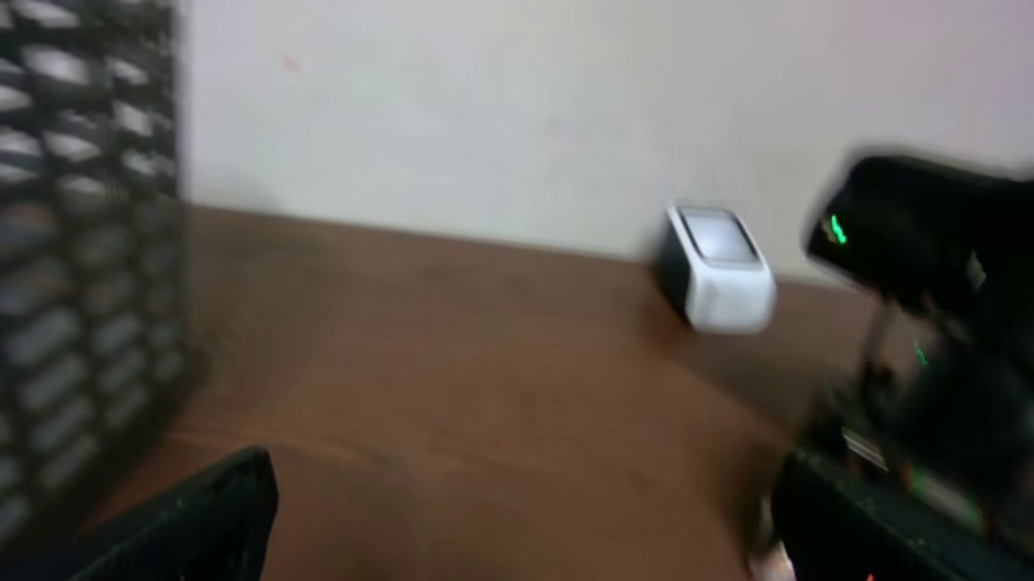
How wide is the small white box at (716, 280) from the gripper's point of view in millimetres? Just the number.

117

the depth at the small white box at (716, 280) in millimetres? Just the number.

497

